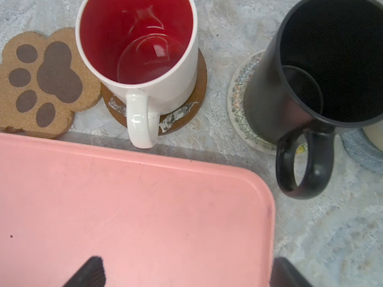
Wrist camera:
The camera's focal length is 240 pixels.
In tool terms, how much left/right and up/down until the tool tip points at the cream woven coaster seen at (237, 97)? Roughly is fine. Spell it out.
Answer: right by two inches, then up by zero inches
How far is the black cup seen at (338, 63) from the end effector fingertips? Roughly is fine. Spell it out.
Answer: eight inches
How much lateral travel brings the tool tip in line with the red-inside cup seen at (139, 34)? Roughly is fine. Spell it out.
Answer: left by two inches
